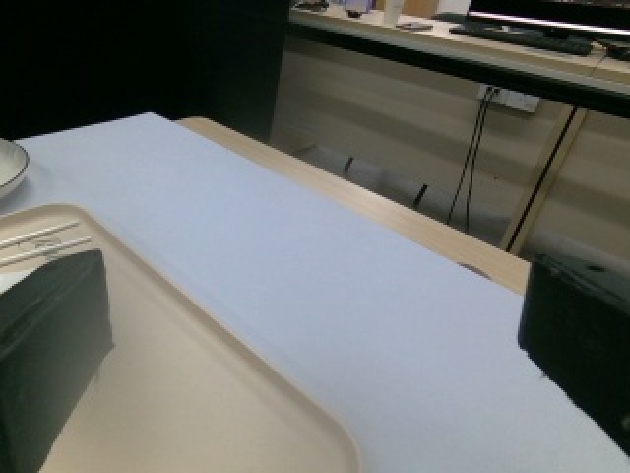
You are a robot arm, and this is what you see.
**please estimate depth for the surface at x=77, y=440
Use inches.**
approximately 8.9 inches

**depth from camera for the surface at x=227, y=67
Use inches.**
approximately 47.5 inches

**what's the real distance the surface at x=77, y=440 to the surface at x=227, y=67
Use inches.**
approximately 45.4 inches

**From where this photo was taken, how far away is the surface at x=317, y=79 in inches?**
approximately 70.0 inches

**Could you check which is nearer to the camera, the surface at x=160, y=202 or the surface at x=345, y=121?**
the surface at x=160, y=202

**The surface at x=193, y=359 — depth in inches?**
approximately 11.2 inches

